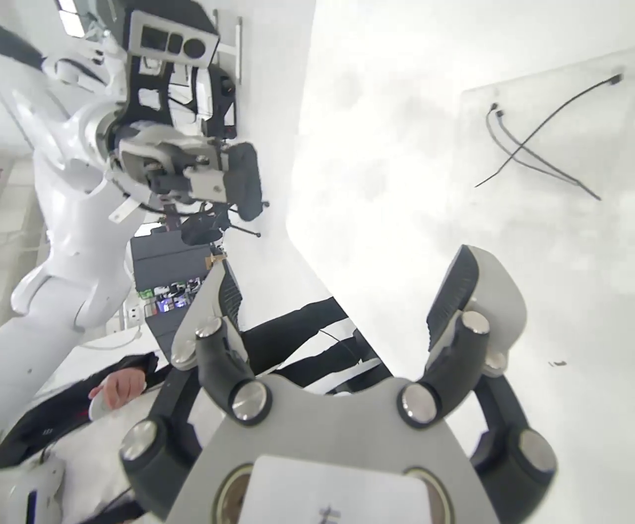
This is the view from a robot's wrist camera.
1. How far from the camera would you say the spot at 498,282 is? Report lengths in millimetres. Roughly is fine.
78 millimeters
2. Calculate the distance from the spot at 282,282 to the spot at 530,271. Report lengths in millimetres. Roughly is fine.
2425 millimeters
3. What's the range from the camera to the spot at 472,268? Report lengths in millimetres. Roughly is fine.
84 millimeters
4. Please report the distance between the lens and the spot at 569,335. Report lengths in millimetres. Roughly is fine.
175 millimeters
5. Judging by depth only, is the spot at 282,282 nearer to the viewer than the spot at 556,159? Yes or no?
no
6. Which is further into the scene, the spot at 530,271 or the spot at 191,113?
the spot at 191,113
